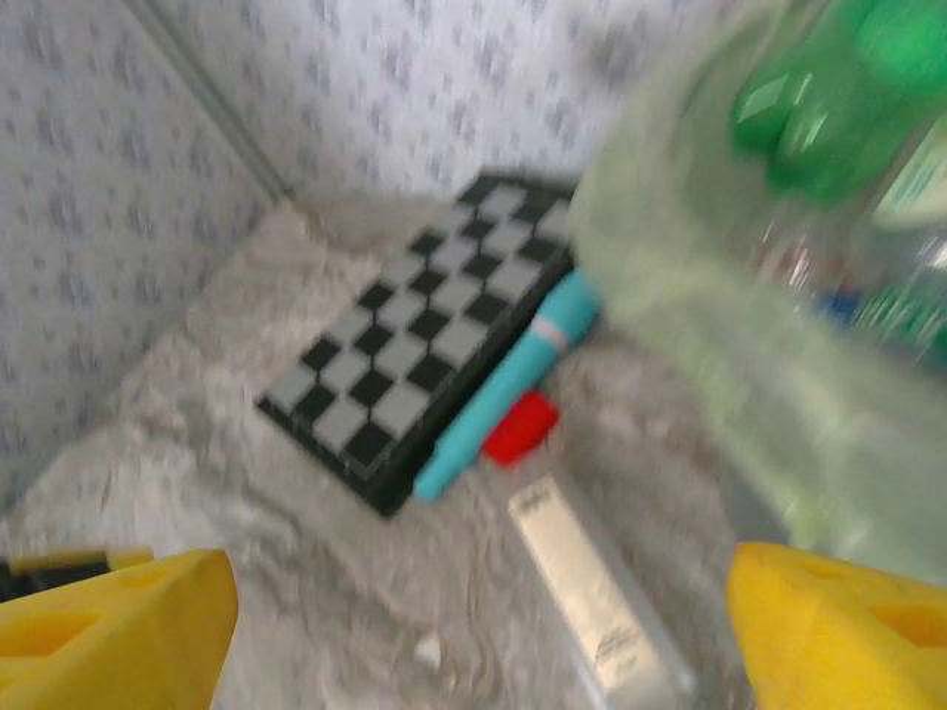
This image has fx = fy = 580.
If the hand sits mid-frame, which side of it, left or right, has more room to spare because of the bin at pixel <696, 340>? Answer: left
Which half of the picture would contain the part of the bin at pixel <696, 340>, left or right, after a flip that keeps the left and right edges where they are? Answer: right
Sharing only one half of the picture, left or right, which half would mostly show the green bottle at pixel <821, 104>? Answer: right
